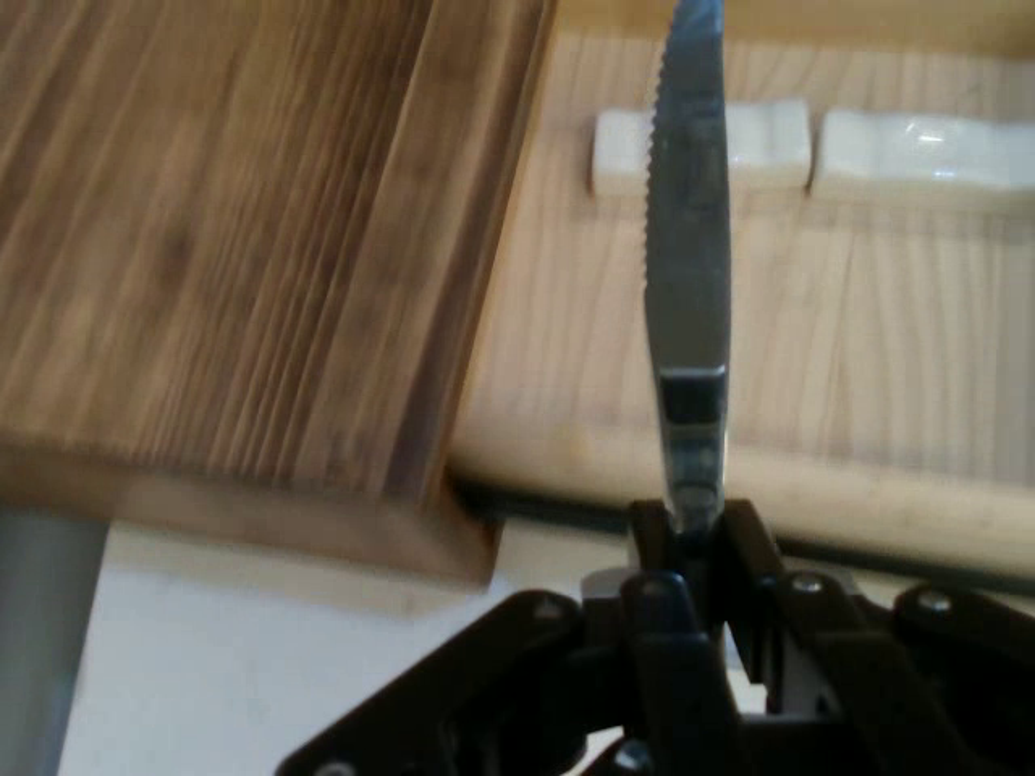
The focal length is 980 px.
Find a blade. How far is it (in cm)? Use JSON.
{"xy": [688, 189], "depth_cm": 14.7}
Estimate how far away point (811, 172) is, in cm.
48.4
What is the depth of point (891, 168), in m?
0.464
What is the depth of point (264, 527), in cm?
42.2
